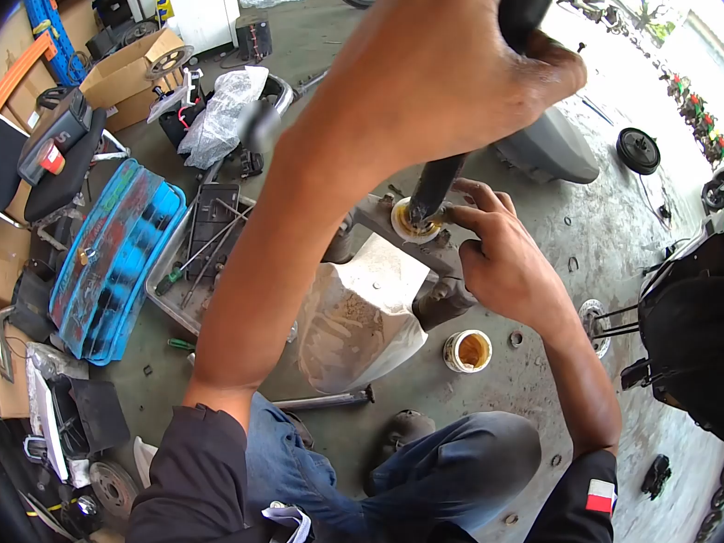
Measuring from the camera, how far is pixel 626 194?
1.003 meters

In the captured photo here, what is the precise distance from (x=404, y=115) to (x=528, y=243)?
0.171 meters

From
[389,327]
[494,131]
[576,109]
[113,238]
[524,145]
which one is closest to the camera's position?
[494,131]

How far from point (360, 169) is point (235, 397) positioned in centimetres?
22.8

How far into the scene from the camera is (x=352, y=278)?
41.7 centimetres

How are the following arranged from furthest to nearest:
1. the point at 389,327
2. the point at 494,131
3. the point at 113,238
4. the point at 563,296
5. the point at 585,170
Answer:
1. the point at 585,170
2. the point at 113,238
3. the point at 389,327
4. the point at 563,296
5. the point at 494,131

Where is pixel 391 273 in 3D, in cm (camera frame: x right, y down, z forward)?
(4.7, 0.3, 44.7)

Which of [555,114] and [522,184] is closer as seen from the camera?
[555,114]

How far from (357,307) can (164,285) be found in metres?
0.619

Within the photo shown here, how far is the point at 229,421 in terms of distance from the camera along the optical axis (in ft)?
0.679

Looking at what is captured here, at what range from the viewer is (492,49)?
69mm

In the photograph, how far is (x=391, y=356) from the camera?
435 mm

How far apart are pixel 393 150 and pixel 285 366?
0.649 meters

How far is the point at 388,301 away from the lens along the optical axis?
16.38 inches

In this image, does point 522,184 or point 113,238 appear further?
point 522,184

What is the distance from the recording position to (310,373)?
0.493 meters

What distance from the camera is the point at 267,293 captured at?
0.159 m

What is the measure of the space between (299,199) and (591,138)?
1.817 metres

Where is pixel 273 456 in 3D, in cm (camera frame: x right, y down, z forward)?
(-10.0, 20.6, 26.0)

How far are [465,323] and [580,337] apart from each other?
57.8 centimetres

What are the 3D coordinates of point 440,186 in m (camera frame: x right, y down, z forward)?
(0.068, -0.074, 0.235)

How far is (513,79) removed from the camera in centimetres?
7.3

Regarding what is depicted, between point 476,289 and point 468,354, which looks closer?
point 476,289
